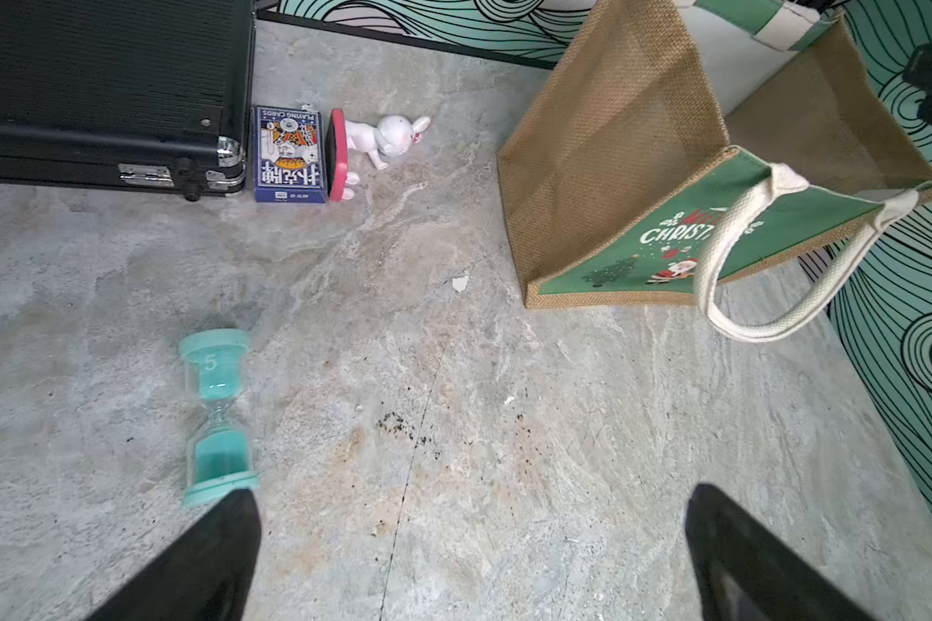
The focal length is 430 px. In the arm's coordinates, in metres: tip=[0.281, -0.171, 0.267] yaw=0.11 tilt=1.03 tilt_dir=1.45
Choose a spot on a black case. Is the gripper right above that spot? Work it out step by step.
Black case: at (62, 54)
Where the gripper would land: (342, 511)
Gap right in the picture ≈ -0.244 m
Gap up in the picture ≈ 0.271 m
Picture right, in the arm's axes = (cos(yaw), sin(yaw)) = (cos(0.11), sin(0.11)) = (0.994, 0.110)
Picture up, in the arm's axes = (-sin(yaw), cos(yaw)) = (-0.110, 0.994)
Move = gap right * picture right + gap up * picture up = -0.244 * (0.994, 0.110) + 0.271 * (-0.110, 0.994) = (-0.272, 0.243) m
New position = tip + move = (0.281, -0.171) + (-0.272, 0.243) = (0.009, 0.072) m
Length of the move = sqrt((-0.272)^2 + 0.243^2) = 0.365 m
Lined up (within 0.02 m)? 0.365 >= 0.02, so no
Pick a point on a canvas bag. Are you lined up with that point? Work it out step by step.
Canvas bag: at (656, 197)
Where the gripper would land: (342, 511)
Gap right in the picture ≈ 0.166 m
Gap up in the picture ≈ 0.176 m
Picture right, in the arm's axes = (cos(yaw), sin(yaw)) = (cos(0.11), sin(0.11)) = (0.994, 0.110)
Picture up, in the arm's axes = (-sin(yaw), cos(yaw)) = (-0.110, 0.994)
Move = gap right * picture right + gap up * picture up = 0.166 * (0.994, 0.110) + 0.176 * (-0.110, 0.994) = (0.146, 0.193) m
New position = tip + move = (0.281, -0.171) + (0.146, 0.193) = (0.427, 0.022) m
Length of the move = sqrt(0.146^2 + 0.193^2) = 0.242 m
Lined up (within 0.02 m)? 0.242 >= 0.02, so no
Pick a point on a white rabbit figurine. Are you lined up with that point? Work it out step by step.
White rabbit figurine: at (388, 139)
Where the gripper would land: (342, 511)
Gap right in the picture ≈ -0.002 m
Gap up in the picture ≈ 0.298 m
Picture right, in the arm's axes = (cos(yaw), sin(yaw)) = (cos(0.11), sin(0.11)) = (0.994, 0.110)
Picture up, in the arm's axes = (-sin(yaw), cos(yaw)) = (-0.110, 0.994)
Move = gap right * picture right + gap up * picture up = -0.002 * (0.994, 0.110) + 0.298 * (-0.110, 0.994) = (-0.035, 0.296) m
New position = tip + move = (0.281, -0.171) + (-0.035, 0.296) = (0.246, 0.125) m
Length of the move = sqrt((-0.035)^2 + 0.296^2) = 0.298 m
Lined up (within 0.02 m)? 0.298 >= 0.02, so no
